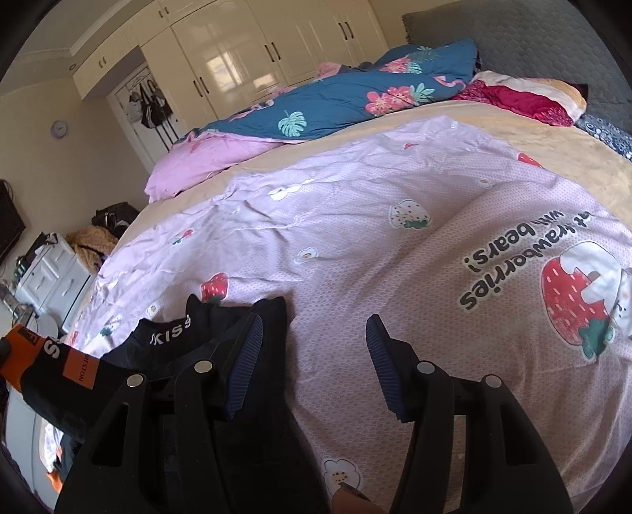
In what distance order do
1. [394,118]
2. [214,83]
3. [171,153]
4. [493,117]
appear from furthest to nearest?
[214,83] → [171,153] → [394,118] → [493,117]

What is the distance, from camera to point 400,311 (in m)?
0.212

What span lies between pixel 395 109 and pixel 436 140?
45.6 centimetres

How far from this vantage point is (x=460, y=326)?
0.575 ft

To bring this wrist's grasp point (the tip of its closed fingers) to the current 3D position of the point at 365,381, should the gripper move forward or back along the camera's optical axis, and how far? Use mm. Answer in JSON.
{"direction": "forward", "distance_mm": 48}

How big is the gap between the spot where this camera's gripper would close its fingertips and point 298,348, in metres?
0.107

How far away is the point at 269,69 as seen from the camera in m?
1.857

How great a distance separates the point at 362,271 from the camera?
26.2 centimetres

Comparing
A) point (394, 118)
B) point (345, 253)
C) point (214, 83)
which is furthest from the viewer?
point (214, 83)

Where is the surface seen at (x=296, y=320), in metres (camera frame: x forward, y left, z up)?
(0.247, 0.018, -0.063)

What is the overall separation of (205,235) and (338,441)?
1.529 ft

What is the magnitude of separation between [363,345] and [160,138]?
358.9 cm

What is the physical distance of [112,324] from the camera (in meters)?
0.377

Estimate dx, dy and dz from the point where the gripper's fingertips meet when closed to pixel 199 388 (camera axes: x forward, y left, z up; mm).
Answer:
(-67, 37, -4)

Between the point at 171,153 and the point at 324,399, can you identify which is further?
the point at 171,153

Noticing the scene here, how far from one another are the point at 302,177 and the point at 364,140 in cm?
20.3

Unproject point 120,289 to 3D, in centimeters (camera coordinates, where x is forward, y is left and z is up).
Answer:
(48.2, 50.6, -7.7)

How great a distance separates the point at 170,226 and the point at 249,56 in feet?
7.348

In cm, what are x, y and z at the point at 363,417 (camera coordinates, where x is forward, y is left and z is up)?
(15.2, -3.7, -11.8)

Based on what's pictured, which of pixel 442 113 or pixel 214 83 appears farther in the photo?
pixel 214 83

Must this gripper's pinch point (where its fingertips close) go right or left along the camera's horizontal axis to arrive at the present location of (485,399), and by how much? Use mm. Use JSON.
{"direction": "right", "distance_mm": 54}

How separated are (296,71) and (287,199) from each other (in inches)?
91.51

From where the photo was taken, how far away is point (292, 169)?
527 mm

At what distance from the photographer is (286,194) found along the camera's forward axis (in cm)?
46.8

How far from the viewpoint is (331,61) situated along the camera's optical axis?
73.97 inches

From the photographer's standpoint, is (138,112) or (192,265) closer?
(192,265)

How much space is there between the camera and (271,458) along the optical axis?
0.137m
